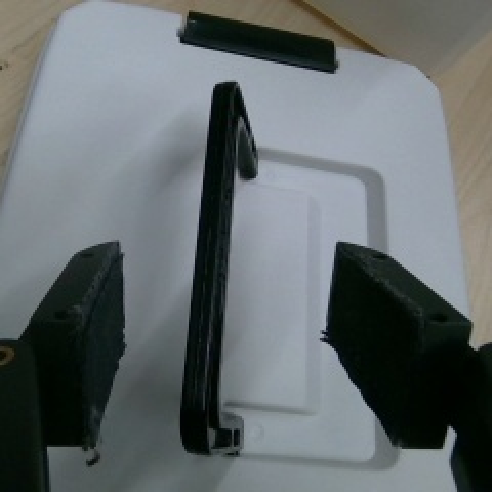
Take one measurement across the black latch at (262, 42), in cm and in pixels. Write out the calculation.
Physical size: about 6.9 cm
Endpoints: (182, 26), (335, 57)
Size in the image = sqrt((335 - 182)^2 + (57 - 26)^2) = 156 px
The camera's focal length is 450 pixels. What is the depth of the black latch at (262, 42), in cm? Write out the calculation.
Distance from the camera = focal length * physical size / size in the image = 450 * 6.9 / 156 = 19.9 cm
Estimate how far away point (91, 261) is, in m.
0.094
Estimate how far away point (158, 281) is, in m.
0.155
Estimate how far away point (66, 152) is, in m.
0.167
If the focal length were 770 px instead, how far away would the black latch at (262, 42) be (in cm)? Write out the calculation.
Distance from the camera = focal length * physical size / size in the image = 770 * 6.9 / 156 = 34.1 cm
